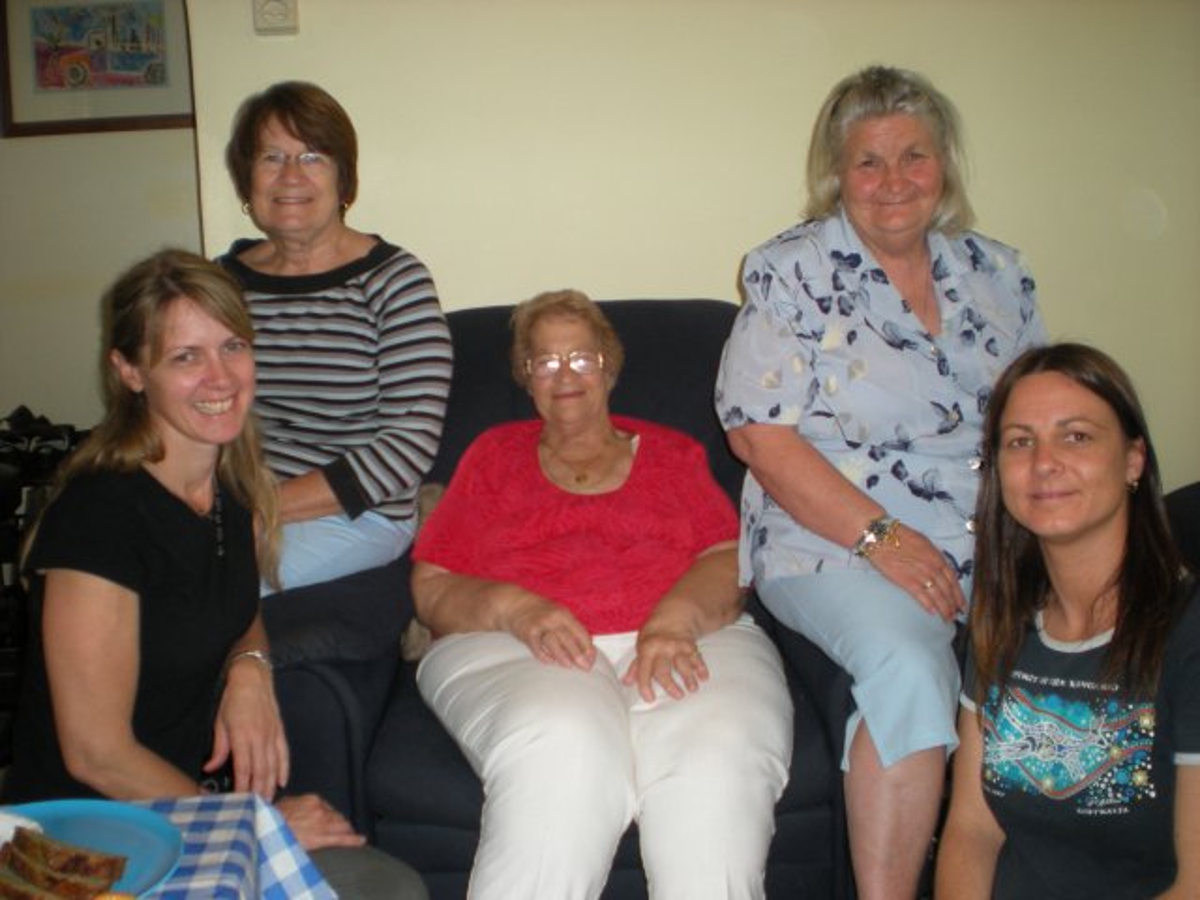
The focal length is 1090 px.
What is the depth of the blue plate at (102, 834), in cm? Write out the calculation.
Endpoints: (23, 804), (151, 890)
Physical size ≈ 12.7 cm
Size in the image = √((151 − 23)² + (890 − 804)²) = 154 px
Depth = focal length × physical size ÷ size in the image = 1090 × 12.7 ÷ 154 = 89.9 cm
